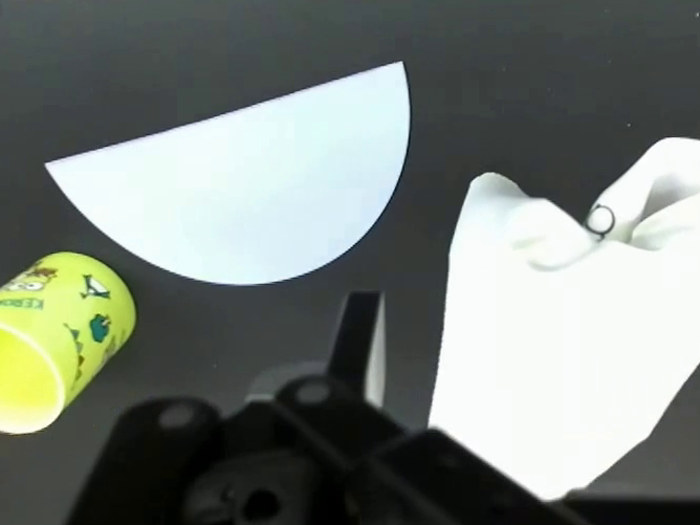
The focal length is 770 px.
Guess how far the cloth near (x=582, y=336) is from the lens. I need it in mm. 220 millimetres
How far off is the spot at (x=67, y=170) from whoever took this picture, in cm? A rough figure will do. 56 centimetres
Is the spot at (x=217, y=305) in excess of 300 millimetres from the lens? Yes
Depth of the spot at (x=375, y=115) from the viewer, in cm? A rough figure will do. 49 centimetres
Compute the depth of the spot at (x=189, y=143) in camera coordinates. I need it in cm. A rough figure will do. 53 centimetres
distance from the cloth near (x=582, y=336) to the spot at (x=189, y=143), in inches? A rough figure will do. 14 inches
